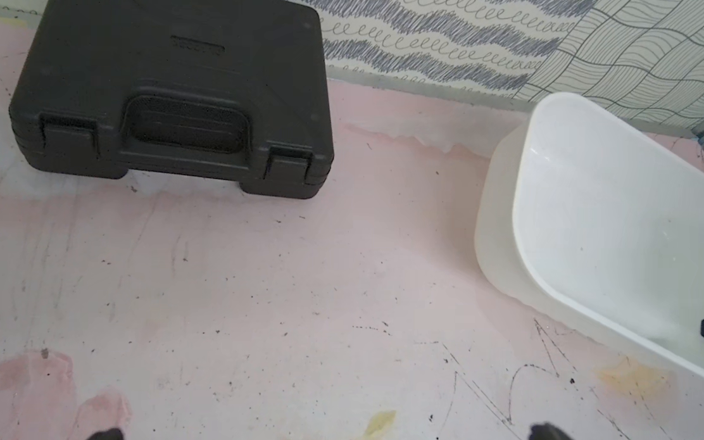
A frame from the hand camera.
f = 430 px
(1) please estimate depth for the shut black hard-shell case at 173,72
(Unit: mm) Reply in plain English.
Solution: Relative to the camera, the shut black hard-shell case at 173,72 sits at a depth of 324 mm.
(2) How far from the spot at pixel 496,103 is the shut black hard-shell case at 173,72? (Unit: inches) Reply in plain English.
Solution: The shut black hard-shell case at 173,72 and the spot at pixel 496,103 sit about 17.0 in from each other.
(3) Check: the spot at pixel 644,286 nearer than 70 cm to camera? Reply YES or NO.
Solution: YES
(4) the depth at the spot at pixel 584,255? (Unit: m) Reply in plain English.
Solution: The spot at pixel 584,255 has a depth from the camera of 0.415 m.
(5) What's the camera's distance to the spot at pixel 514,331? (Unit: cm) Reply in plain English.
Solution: Along the camera's viewing axis, the spot at pixel 514,331 is 39.8 cm out.
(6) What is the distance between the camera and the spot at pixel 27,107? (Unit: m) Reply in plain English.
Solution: The spot at pixel 27,107 appears at a camera distance of 0.269 m.
